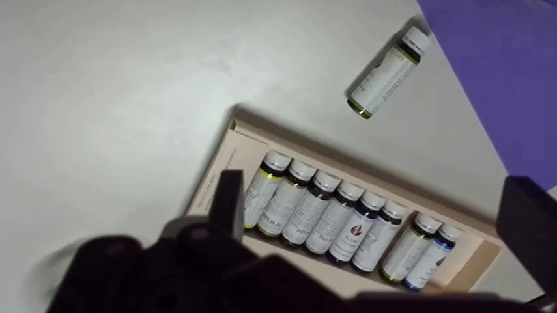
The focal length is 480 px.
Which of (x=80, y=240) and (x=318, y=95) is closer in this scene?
(x=318, y=95)

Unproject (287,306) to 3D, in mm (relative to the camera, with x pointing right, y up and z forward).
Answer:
(2, -26, 86)

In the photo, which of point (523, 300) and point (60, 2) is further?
point (523, 300)

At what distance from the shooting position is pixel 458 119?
0.414 m

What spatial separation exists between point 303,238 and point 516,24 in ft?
0.834

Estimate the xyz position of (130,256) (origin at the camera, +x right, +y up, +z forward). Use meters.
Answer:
(-0.032, -0.022, 0.107)

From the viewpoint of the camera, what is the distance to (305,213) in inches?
16.63

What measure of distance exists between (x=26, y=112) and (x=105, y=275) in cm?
32.2

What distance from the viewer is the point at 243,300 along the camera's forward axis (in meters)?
0.092

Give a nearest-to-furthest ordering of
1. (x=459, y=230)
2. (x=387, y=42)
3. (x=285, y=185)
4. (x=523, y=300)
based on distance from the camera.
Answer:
1. (x=387, y=42)
2. (x=285, y=185)
3. (x=459, y=230)
4. (x=523, y=300)

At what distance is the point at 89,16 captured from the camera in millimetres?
344

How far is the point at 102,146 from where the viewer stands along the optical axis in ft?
1.287

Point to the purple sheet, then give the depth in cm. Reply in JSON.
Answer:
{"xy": [542, 108], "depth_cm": 41.8}

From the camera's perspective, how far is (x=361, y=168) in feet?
1.405

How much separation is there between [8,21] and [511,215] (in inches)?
13.67

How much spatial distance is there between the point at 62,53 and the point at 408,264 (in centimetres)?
35.5

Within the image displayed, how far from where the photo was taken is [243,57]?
370 mm

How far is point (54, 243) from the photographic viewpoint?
0.430 meters

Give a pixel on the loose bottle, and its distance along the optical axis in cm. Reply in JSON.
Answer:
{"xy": [386, 76], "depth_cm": 37.0}
